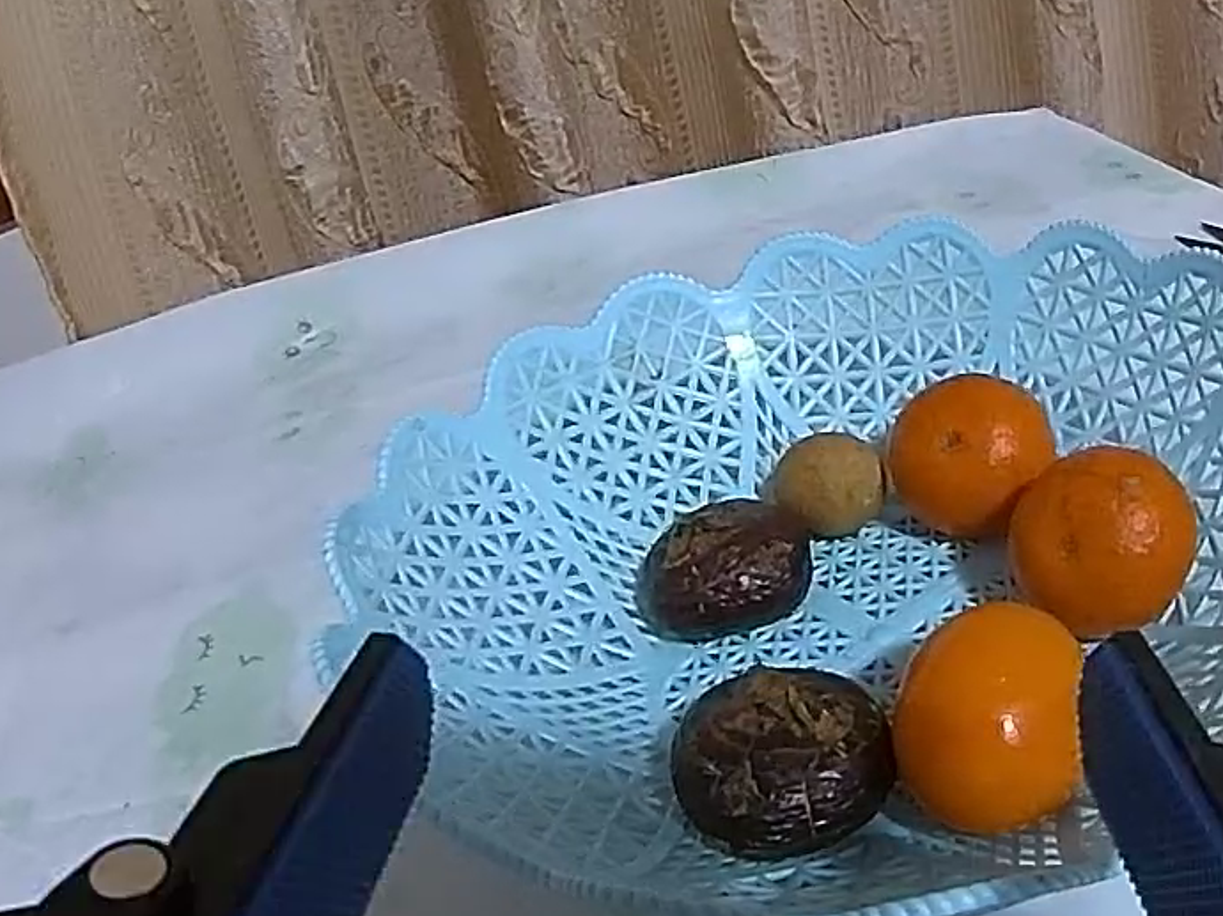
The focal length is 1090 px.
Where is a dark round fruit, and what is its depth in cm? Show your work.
Pixel: (780, 757)
Edges: (672, 763), (892, 763)
Size in the image = 892 - 672 = 220 px
Actual size ≈ 3.9 cm
Distance from the camera = focal length * actual size / size in the image = 1090 * 3.9 / 220 = 19.3 cm
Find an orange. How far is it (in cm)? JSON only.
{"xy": [988, 709], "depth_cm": 17.0}
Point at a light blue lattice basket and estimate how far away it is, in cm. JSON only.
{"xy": [506, 525], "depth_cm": 25.4}
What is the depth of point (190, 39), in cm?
61.3
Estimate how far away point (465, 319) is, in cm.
44.2
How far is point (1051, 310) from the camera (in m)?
0.278
